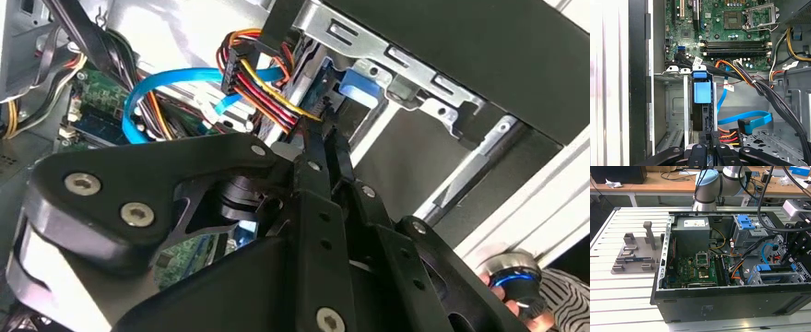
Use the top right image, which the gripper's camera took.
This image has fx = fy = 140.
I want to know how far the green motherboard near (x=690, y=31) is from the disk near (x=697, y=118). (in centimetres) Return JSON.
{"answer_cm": 21.8}
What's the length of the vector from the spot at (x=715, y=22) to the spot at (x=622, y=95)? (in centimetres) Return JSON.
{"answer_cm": 25.9}
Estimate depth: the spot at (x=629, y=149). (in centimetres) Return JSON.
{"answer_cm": 15.3}
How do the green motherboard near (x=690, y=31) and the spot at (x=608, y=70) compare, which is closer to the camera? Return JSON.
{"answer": "spot at (x=608, y=70)"}
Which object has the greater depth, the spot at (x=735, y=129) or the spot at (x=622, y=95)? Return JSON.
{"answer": "spot at (x=735, y=129)"}
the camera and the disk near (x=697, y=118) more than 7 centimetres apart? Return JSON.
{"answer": true}
